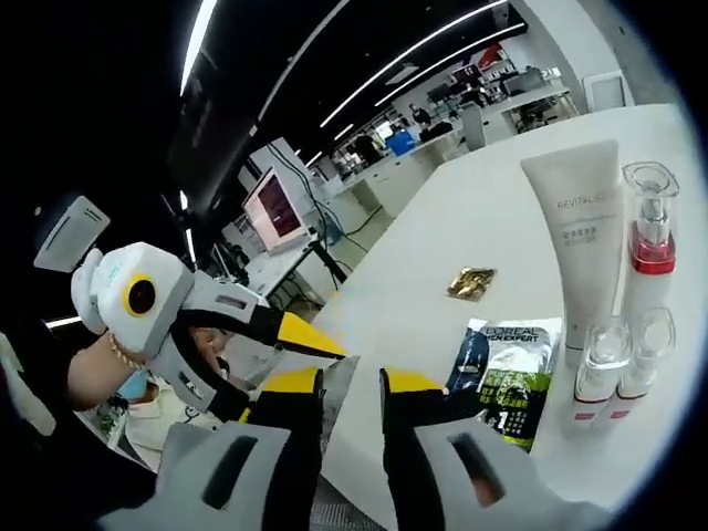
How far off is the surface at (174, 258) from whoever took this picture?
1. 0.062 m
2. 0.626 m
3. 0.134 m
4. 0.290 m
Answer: 3
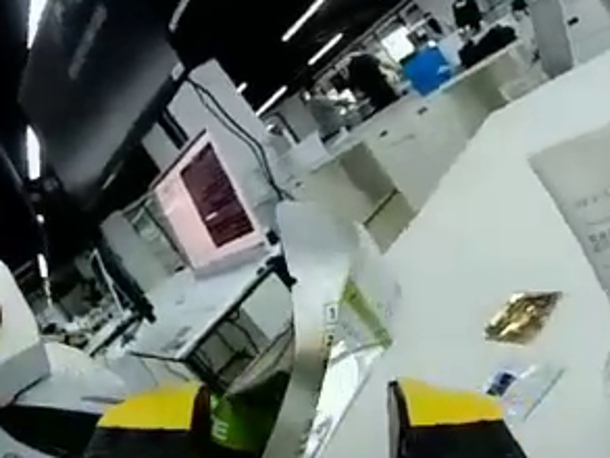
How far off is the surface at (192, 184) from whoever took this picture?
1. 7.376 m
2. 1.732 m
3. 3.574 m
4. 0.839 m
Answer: 4
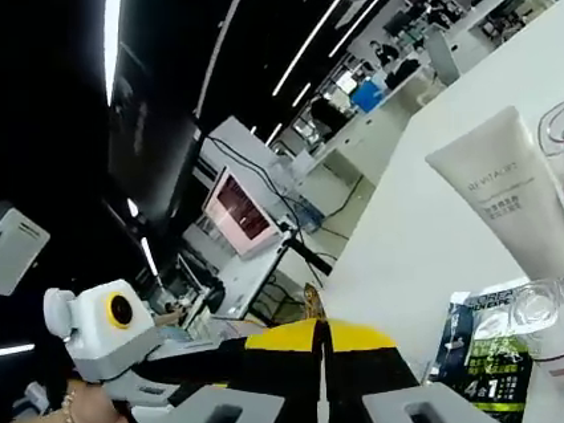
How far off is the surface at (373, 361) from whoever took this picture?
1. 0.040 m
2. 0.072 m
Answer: 2
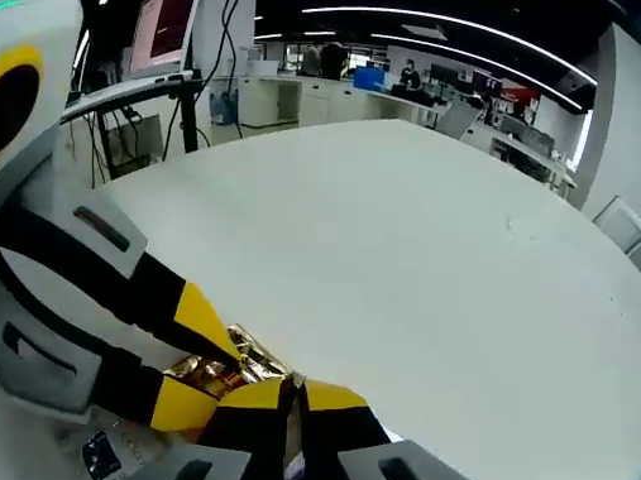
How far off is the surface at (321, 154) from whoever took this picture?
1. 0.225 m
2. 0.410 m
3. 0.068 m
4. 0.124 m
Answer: 2
